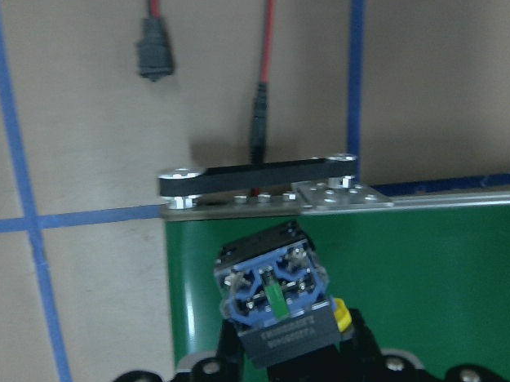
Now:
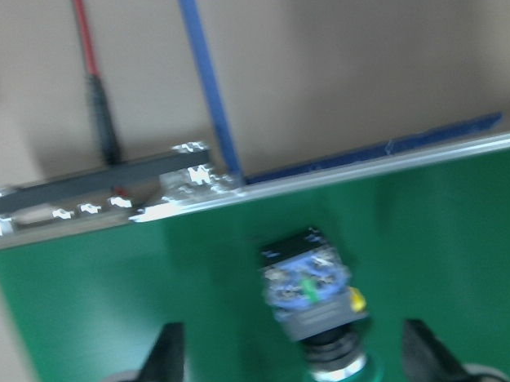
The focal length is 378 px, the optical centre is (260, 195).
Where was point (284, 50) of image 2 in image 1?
[415, 86]
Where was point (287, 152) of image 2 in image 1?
[398, 171]
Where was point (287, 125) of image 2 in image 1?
[404, 148]
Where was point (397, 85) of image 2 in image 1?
[499, 129]
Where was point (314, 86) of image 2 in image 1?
[433, 120]
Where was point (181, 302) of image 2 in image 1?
hidden
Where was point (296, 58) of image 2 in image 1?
[424, 94]
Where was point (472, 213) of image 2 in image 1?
out of view
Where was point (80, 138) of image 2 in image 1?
[231, 133]
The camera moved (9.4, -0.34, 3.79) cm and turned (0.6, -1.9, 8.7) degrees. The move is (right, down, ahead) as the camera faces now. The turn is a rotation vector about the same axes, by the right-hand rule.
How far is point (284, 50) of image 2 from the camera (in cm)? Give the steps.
Match in image 1: (415, 86)
Lens distortion: small
Without the rotation = (415, 86) rotated by (-0.6, 1.9, -8.7) degrees = (411, 65)
Shift in x = 411 - 284 = 127 px
Pixels from centre = 411 - 260 = 151 px
Depth = (focal length × move right - pixels from centre × move ahead) / shift = (378 × 9.4 - 151 × 3.79) / 127 = (3553.2 - 572.29) / 127 = 2980.91 / 127 = 23.5 cm
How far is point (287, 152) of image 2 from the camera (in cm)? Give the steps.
Match in image 1: (398, 171)
Lens distortion: small
Without the rotation = (398, 171) rotated by (-0.6, 1.9, -8.7) degrees = (407, 153)
Shift in x = 407 - 287 = 120 px
Pixels from centre = 407 - 260 = 147 px
Depth = (focal length × move right - pixels from centre × move ahead) / shift = (378 × 9.4 - 147 × 3.79) / 120 = (3553.2 - 557.13) / 120 = 2996.07 / 120 = 25.0 cm
